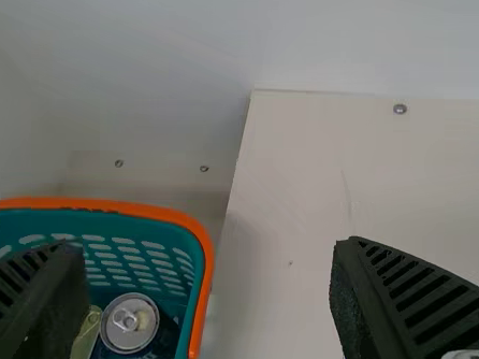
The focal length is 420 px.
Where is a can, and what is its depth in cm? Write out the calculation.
Location: (131, 324)
Edge pixels: (128, 358), (154, 303)
Apparent size = sqrt((154 - 128)^2 + (358 - 303)^2) = 61 px
True size ≈ 5.1 cm
Depth = focal length * true size / apparent size = 420 * 5.1 / 61 = 35.1 cm
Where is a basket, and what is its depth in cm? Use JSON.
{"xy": [203, 245], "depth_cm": 34.9}
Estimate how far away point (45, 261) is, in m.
0.106
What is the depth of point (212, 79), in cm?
50.1
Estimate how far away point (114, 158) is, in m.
0.669
